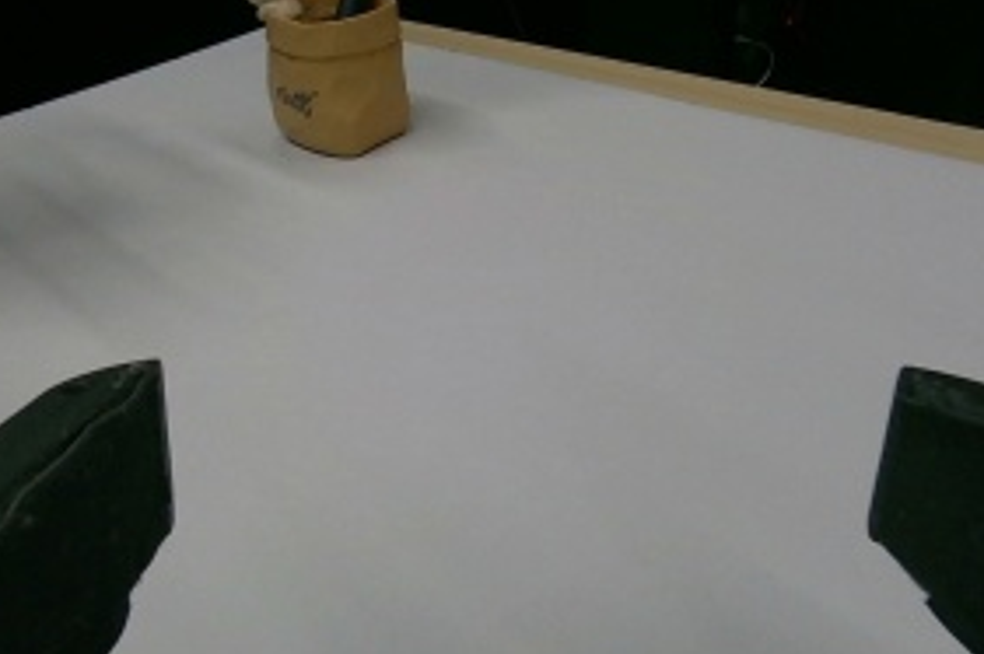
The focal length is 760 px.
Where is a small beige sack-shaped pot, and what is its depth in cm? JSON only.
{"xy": [337, 89], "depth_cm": 41.7}
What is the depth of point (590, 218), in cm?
35.9
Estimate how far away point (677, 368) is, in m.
0.267
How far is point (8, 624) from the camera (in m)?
0.062
